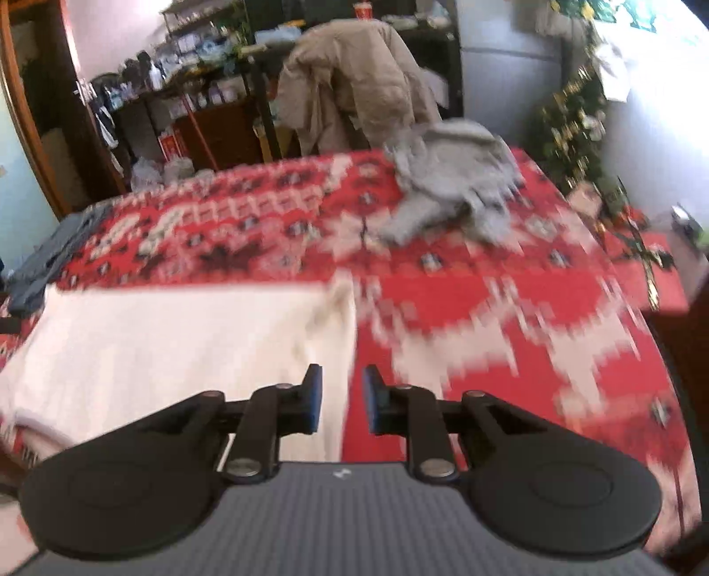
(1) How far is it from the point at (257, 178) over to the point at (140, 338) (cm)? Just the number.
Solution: 33.8
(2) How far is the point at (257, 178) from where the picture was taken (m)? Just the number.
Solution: 0.506
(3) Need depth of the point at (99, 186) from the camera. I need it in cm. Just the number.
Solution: 188.0
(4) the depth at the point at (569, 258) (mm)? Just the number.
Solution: 257
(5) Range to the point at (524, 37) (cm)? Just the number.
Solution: 94.3
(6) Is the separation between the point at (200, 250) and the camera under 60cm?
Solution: Yes.
